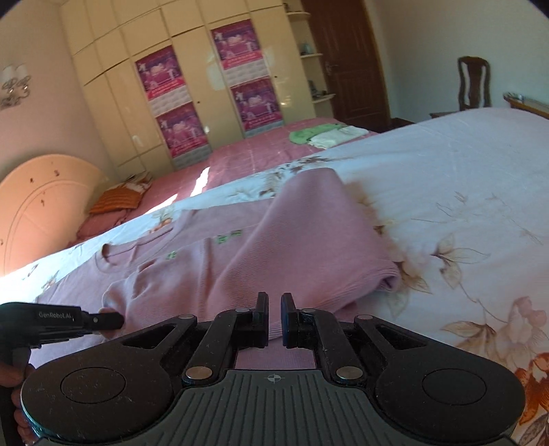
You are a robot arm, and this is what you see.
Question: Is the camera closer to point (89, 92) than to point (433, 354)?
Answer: no

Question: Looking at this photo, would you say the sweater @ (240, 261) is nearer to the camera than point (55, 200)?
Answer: yes

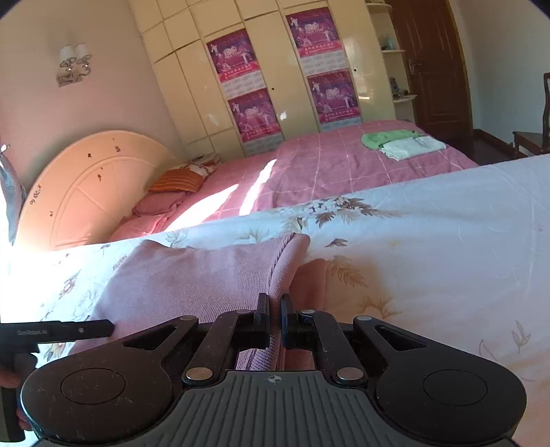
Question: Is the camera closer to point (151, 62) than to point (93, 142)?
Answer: no

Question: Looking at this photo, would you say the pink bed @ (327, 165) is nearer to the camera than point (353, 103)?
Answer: yes

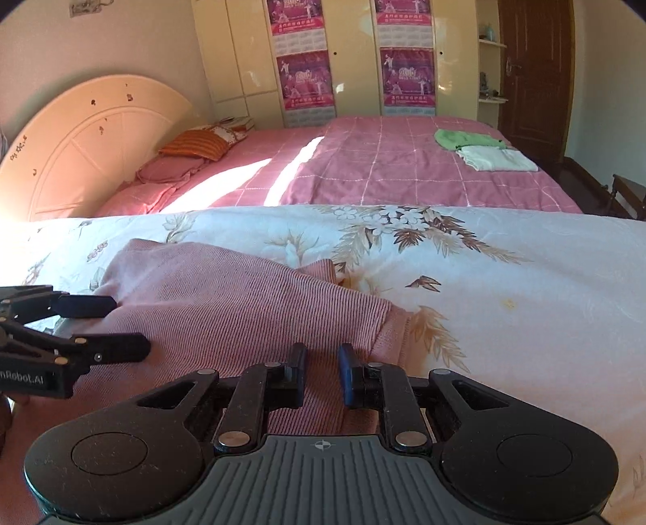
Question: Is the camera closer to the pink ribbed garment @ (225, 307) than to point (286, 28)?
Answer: yes

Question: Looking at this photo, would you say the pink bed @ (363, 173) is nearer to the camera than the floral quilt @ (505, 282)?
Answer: no

